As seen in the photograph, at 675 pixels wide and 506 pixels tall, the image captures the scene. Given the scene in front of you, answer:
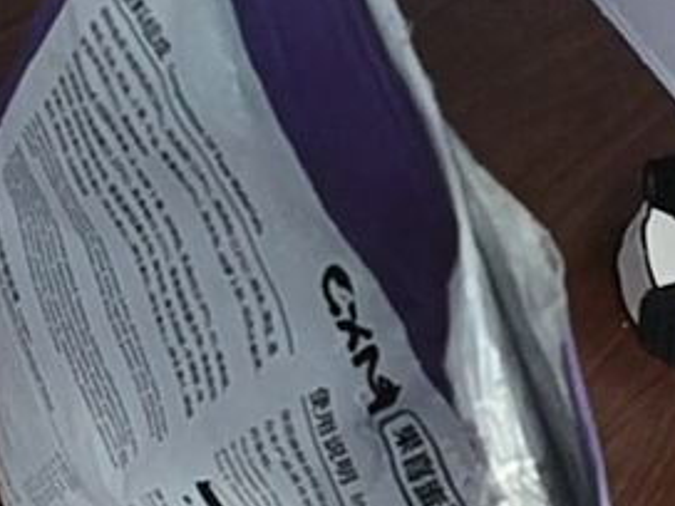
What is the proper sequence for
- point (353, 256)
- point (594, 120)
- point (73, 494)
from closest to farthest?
point (353, 256) → point (73, 494) → point (594, 120)

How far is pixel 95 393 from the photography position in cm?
22.1

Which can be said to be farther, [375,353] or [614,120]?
[614,120]

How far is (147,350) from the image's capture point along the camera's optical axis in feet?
0.640

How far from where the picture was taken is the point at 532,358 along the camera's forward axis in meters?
0.095

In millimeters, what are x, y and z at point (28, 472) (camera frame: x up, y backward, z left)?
(-78, -279, 111)

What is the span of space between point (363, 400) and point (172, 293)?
5.7cm

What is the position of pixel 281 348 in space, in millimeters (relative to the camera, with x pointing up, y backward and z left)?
(-18, -159, 11)

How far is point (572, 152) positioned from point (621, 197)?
0.159 ft

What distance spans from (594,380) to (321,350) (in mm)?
382

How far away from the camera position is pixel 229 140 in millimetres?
157

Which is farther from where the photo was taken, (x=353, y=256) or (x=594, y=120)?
(x=594, y=120)

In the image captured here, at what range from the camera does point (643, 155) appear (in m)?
0.592

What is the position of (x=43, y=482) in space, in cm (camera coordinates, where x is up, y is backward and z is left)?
(-7.8, -26.9, 10.2)

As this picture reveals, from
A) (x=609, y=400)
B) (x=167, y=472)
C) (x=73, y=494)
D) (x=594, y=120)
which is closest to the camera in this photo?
(x=167, y=472)

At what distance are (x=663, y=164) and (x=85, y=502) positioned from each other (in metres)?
0.213

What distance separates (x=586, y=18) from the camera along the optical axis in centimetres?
63.3

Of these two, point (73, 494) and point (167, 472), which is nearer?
point (167, 472)

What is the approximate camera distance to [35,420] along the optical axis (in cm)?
25.9

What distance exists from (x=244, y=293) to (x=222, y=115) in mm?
35

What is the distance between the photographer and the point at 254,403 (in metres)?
0.169

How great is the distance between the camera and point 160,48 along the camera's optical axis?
0.169m
